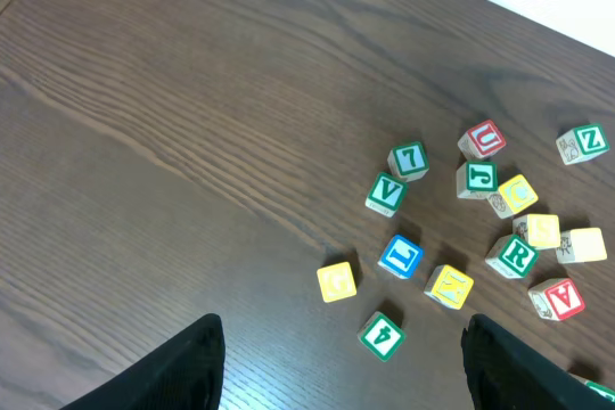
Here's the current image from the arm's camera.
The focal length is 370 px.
Suppose the yellow cube at [336, 284] is rotated so it points at the red-faced cube at [555, 295]. Does it then point right or left in the camera's view?

right

Which side edge of the image, right or left, would the red-faced cube at [555, 295] reach first if pushed sideways along the shortest route out?

right

